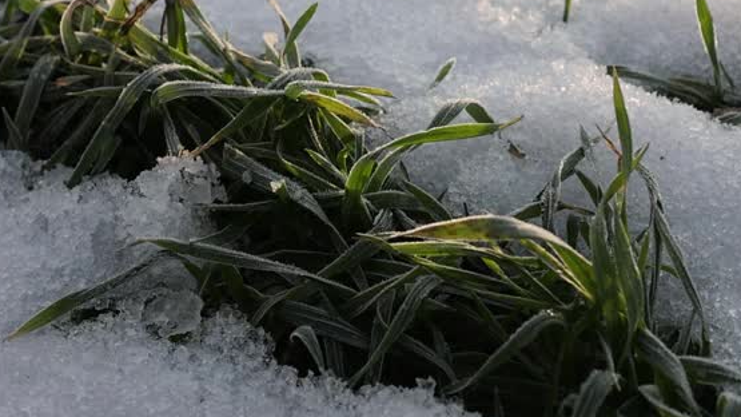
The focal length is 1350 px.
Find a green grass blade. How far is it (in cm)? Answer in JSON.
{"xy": [76, 301], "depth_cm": 42.2}
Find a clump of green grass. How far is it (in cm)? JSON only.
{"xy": [371, 235], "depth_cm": 40.7}
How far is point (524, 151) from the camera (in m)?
0.46
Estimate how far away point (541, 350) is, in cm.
39.9
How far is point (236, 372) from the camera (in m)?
0.41
